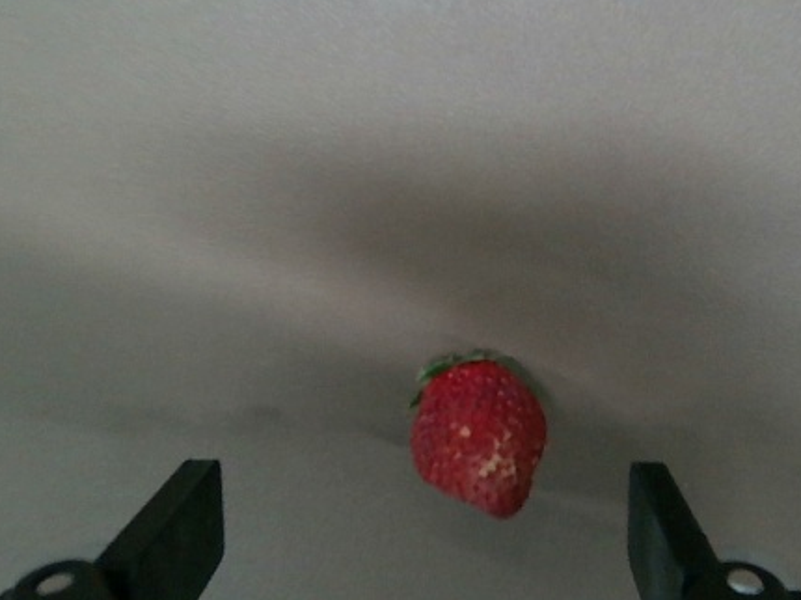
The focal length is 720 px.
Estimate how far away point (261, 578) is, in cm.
19.1
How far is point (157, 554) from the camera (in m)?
0.121
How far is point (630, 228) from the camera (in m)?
0.167
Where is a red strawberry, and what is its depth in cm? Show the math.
Position in the image: (479, 427)
Endpoints: (417, 410), (542, 450)
Apparent size = √((542 - 417)² + (450 - 410)²) = 131 px
True size ≈ 2.9 cm
Depth = focal length · true size / apparent size = 720 · 2.9 / 131 = 15.9 cm
